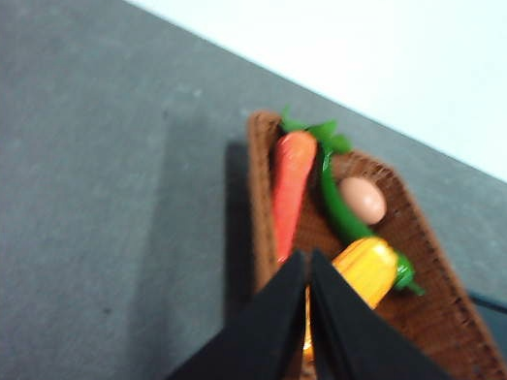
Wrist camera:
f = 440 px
the basket located at (x=427, y=301) from gripper fingertips	12 inches
the corn located at (x=364, y=269) left/right of gripper	Right
gripper advance needed to reach the corn located at (x=364, y=269)	7 inches
Gripper-view vertical move to the corn located at (x=364, y=269)	Down
